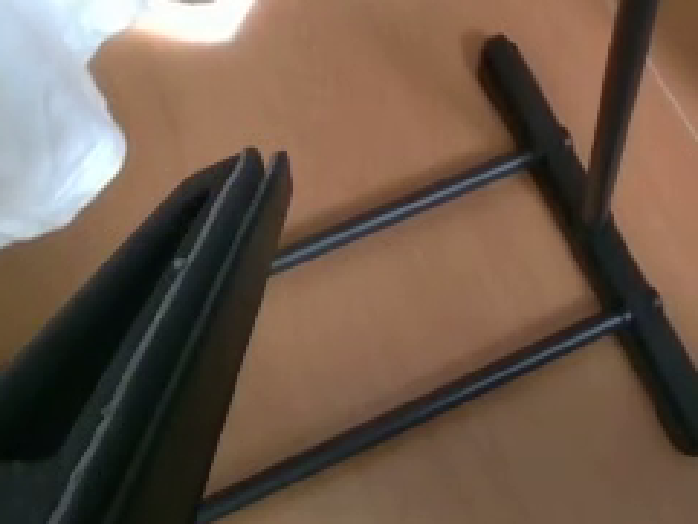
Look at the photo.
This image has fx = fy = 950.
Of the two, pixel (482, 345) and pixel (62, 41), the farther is pixel (482, 345).
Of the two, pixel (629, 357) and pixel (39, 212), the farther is pixel (629, 357).
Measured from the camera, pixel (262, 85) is 915 mm away.
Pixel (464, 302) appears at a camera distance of 803 mm.
